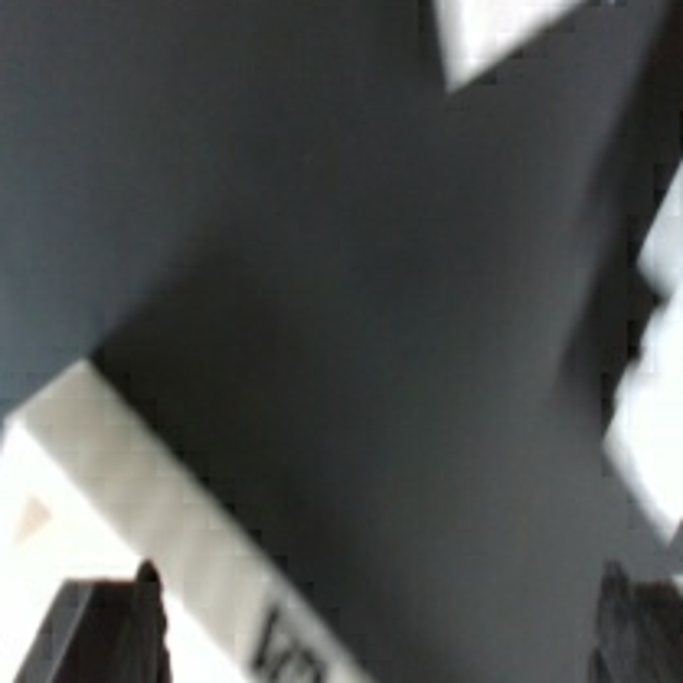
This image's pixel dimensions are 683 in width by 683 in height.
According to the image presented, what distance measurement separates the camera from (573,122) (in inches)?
5.44

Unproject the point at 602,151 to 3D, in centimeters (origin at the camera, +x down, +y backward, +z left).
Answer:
(-2.9, -13.8, -7.0)

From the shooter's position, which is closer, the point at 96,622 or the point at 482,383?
the point at 96,622

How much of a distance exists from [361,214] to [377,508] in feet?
0.164

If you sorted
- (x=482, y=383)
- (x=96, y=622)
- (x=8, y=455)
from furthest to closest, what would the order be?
(x=482, y=383) → (x=8, y=455) → (x=96, y=622)

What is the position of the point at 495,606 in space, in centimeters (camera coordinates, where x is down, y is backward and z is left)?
(4.5, -15.7, -4.7)

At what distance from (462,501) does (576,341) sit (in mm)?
41

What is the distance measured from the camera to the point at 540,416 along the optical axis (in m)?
0.149

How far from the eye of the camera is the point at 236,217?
0.489 feet

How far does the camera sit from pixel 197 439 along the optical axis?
158mm

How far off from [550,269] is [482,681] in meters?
0.074

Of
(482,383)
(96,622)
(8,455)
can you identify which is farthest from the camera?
(482,383)

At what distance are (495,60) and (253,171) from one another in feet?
0.225

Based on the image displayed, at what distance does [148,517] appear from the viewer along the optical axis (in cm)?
13.9

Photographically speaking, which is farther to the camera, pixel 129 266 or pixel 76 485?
pixel 129 266

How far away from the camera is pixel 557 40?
0.447ft

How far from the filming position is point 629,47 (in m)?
0.135

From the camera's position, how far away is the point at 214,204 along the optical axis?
149 millimetres

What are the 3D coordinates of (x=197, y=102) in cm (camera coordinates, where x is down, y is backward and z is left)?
(-3.8, -14.6, 4.1)

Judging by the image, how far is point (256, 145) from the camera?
146 millimetres

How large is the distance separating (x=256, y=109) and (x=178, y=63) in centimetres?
2.3

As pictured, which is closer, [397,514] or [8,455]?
[8,455]
